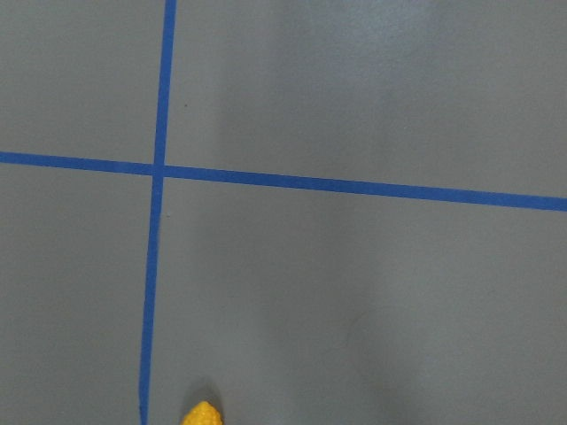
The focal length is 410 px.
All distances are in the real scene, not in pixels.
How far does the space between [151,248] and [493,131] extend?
0.961 feet

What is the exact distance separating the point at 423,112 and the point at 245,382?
26.5 centimetres

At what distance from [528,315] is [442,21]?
0.771 feet

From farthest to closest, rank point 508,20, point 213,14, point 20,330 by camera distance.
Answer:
point 20,330 > point 213,14 > point 508,20

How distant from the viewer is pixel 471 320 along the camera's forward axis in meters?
0.319

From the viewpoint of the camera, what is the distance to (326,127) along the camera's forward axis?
32.9 centimetres

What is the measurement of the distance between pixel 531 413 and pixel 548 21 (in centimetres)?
29.8

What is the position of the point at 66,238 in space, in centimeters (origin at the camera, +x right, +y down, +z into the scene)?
(-19.6, 2.5, 36.8)

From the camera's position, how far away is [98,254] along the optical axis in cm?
36.4

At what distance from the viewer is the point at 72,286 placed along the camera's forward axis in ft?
1.212

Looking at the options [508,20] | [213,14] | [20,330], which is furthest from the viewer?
[20,330]

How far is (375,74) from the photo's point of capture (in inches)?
12.64

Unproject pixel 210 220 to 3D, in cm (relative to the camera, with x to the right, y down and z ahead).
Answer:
(-6.2, 0.8, 34.7)

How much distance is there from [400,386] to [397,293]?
7.6 centimetres

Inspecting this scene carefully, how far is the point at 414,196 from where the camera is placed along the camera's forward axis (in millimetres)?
321

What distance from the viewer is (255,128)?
0.338 metres

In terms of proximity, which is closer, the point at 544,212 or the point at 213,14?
the point at 544,212

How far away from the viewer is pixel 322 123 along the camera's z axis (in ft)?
1.080

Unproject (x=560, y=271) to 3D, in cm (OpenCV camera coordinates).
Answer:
(20.9, 4.6, 30.8)

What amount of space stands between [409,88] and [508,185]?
106mm

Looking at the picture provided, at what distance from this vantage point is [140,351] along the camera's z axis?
0.362 metres

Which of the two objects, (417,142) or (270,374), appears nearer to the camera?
(417,142)

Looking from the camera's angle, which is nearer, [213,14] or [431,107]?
[431,107]
